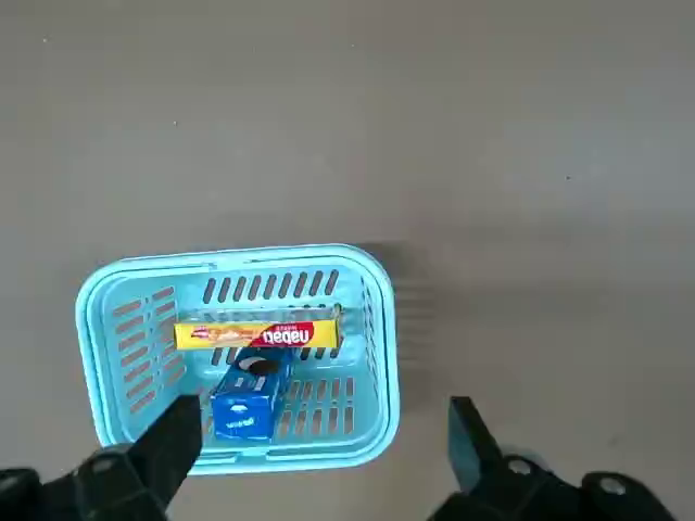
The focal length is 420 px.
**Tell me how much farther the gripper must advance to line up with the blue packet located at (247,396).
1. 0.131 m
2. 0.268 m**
2.

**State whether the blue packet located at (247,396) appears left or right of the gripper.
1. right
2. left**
2.

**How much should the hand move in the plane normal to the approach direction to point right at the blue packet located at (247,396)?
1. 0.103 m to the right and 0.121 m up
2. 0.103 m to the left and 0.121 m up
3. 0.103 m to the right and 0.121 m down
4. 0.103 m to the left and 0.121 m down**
4.

